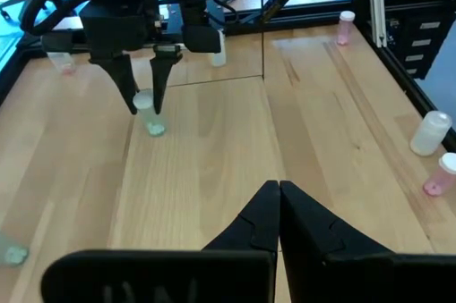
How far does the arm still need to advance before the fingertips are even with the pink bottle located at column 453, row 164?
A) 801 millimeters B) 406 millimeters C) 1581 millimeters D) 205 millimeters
D)
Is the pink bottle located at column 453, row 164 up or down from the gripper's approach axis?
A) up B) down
B)
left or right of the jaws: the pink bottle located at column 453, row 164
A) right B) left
A)
